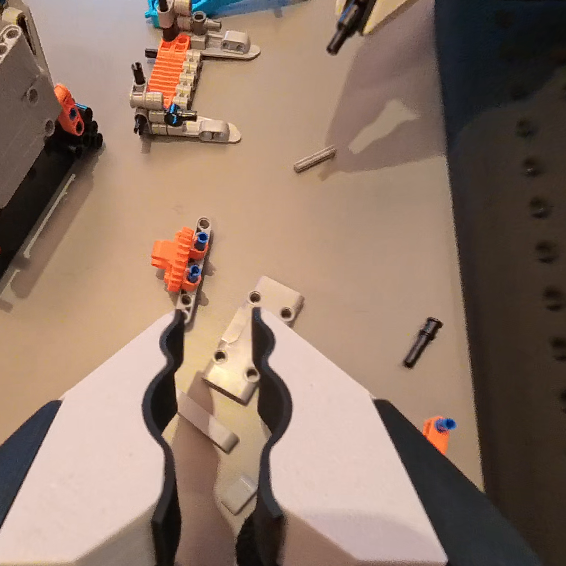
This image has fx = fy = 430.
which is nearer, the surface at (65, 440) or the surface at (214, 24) The surface at (65, 440).
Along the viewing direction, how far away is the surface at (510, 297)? 198 mm.
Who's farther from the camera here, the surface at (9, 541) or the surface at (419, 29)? The surface at (419, 29).
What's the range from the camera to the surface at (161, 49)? 256 mm.
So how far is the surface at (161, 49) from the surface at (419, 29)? 146 mm.
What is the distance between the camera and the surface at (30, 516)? 58 mm.
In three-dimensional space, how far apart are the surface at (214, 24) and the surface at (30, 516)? 264 mm.
